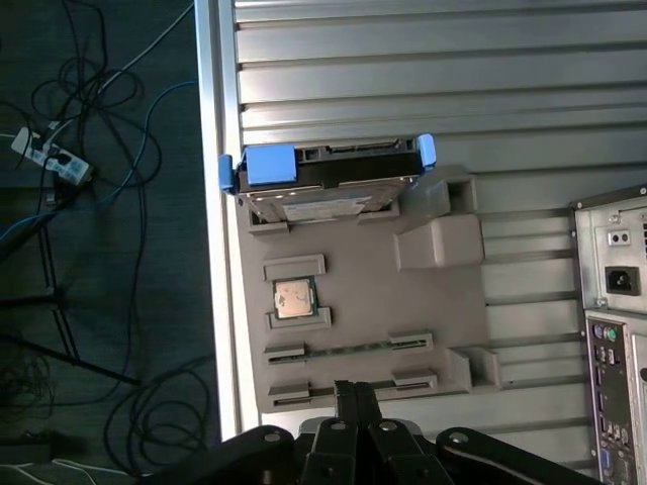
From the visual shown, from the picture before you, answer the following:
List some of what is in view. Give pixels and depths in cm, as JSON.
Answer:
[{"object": "disk", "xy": [329, 193], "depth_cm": 23.4}, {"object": "grey moulded tray", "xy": [425, 323], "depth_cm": 36.5}, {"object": "processor chip", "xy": [295, 297], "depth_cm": 35.3}]

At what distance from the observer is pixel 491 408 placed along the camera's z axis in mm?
370

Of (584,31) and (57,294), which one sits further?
(57,294)

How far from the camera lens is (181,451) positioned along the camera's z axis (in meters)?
1.17

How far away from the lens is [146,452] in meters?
1.17

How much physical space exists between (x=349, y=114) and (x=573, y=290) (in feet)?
0.89

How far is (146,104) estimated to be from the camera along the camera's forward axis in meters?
1.19

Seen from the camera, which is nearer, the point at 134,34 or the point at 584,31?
the point at 584,31

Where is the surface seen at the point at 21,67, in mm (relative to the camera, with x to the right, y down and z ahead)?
(-896, -537, 1175)

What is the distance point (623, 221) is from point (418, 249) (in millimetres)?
193

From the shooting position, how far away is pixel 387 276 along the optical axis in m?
0.36

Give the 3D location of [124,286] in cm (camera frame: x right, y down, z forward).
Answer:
(-58.8, 11.4, 117.6)

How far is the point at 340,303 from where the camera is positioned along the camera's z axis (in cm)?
36.3

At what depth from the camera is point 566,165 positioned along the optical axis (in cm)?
38.1

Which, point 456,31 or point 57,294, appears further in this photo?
point 57,294

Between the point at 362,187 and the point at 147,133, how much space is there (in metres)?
1.15

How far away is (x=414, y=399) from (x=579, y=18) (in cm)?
40.0

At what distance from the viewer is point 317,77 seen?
37.7 cm
